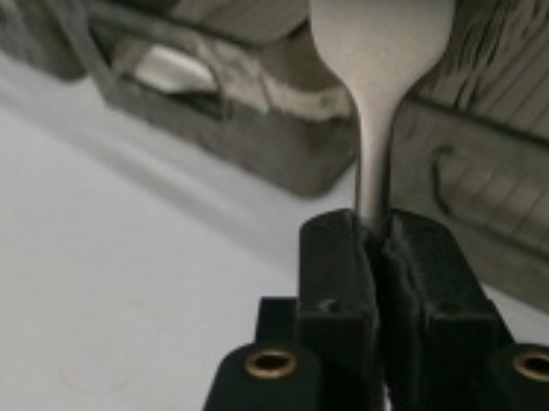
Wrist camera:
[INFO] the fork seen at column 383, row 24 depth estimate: 87 mm
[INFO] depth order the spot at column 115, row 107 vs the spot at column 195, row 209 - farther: the spot at column 115, row 107
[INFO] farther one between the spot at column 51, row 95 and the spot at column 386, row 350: the spot at column 51, row 95
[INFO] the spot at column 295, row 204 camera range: 263 mm
